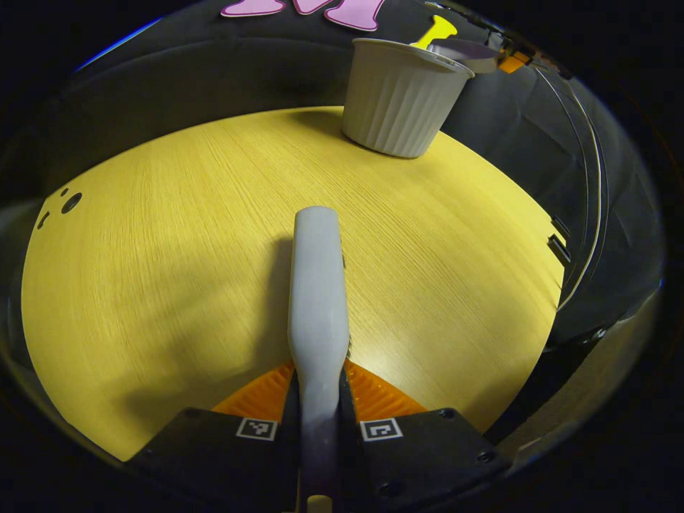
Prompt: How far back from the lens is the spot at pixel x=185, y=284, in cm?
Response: Approximately 16.1 centimeters

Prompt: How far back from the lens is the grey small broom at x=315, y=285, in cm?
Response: Approximately 12.8 centimeters

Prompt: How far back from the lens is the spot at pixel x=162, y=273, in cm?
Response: Approximately 15.9 centimeters

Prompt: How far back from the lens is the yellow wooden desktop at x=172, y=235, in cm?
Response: Approximately 18.2 centimeters

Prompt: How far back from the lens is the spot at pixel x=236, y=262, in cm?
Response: Approximately 18.6 centimeters

